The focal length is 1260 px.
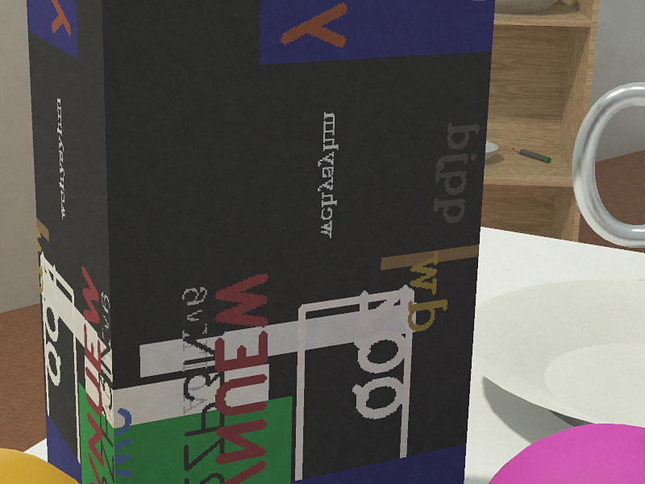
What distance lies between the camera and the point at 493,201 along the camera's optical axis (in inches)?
92.01

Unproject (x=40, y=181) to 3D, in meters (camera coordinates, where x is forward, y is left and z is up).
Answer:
(0.319, 0.071, 0.015)

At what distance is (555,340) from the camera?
482mm

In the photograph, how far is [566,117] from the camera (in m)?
2.234

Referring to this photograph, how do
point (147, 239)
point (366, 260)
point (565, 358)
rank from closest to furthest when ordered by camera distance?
point (147, 239)
point (366, 260)
point (565, 358)

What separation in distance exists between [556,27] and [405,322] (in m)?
2.007

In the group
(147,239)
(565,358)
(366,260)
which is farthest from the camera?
(565,358)

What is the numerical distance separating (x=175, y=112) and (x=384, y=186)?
0.056 m

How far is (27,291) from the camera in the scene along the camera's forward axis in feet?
9.825

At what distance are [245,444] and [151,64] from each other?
0.309 feet

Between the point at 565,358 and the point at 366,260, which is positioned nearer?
the point at 366,260

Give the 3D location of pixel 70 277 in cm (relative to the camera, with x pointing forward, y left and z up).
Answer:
(30.3, 6.0, -0.9)

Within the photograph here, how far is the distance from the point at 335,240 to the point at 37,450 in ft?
0.511

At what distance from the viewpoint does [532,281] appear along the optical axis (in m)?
0.568

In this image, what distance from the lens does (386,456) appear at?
0.320m

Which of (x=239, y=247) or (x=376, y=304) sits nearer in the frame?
(x=239, y=247)

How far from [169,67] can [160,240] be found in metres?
0.038

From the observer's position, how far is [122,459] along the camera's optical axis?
286 millimetres

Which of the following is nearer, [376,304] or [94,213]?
[94,213]

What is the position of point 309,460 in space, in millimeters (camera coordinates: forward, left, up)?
(310, 3, -53)

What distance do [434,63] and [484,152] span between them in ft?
0.090

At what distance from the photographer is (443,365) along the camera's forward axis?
32.0 centimetres

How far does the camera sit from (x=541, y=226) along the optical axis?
2.349 meters
